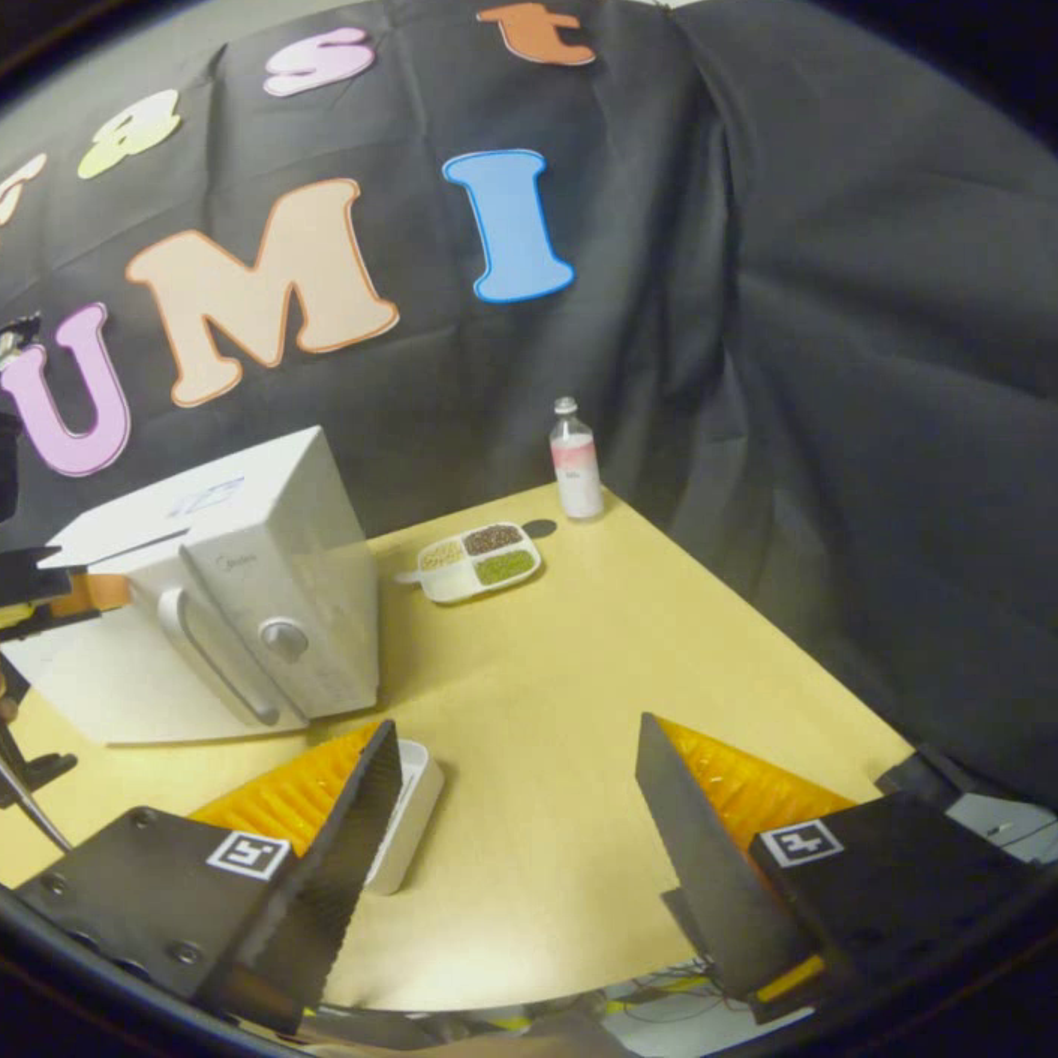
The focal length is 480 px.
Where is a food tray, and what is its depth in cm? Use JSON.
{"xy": [480, 561], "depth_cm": 63.8}
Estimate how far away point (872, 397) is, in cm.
58.2
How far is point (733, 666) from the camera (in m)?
0.383
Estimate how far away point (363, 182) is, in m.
0.499
